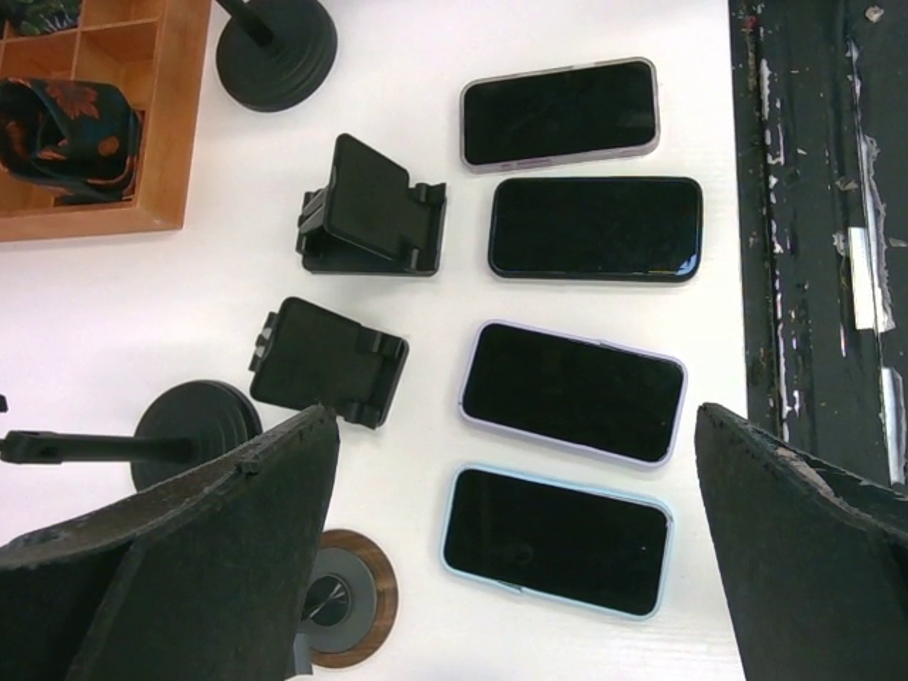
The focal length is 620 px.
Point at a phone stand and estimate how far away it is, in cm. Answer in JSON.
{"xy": [372, 220], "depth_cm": 41.5}
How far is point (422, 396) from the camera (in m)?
0.453
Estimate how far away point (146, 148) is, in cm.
49.3
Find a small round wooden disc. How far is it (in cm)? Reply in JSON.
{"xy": [346, 539], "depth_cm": 44.3}
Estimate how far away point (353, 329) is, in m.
0.424
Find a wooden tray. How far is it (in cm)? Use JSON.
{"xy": [134, 48], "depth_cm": 55.0}
